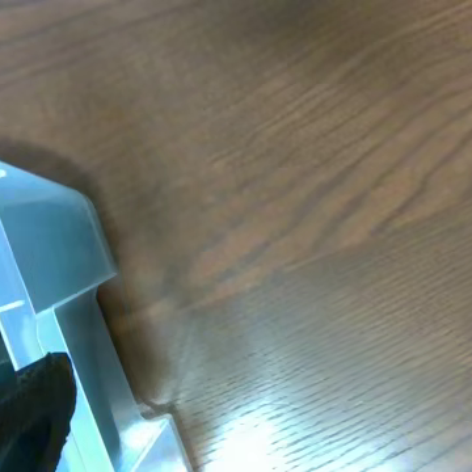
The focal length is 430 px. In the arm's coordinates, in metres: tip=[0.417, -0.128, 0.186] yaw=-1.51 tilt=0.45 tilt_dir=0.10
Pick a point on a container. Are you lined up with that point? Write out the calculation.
Container: at (26, 218)
Going straight down, the gripper lands at: (289, 292)
Gap right in the picture ≈ -0.115 m
Gap up in the picture ≈ 0.043 m
Picture right, in the arm's axes = (cos(yaw), sin(yaw)) = (cos(-1.51), sin(-1.51)) = (0.061, -0.998)
Picture up, in the arm's axes = (-sin(yaw), cos(yaw)) = (0.998, 0.061)
Move = gap right × picture right + gap up × picture up = -0.115 × (0.061, -0.998) + 0.043 × (0.998, 0.061) = (0.036, 0.117) m
Target = tip + move = (0.417, -0.128) + (0.036, 0.117) = (0.453, -0.011) m
Length of the move = √(0.036² + 0.117²) = 0.122 m
Lined up (within 0.02 m)? 0.122 ≥ 0.02, so no
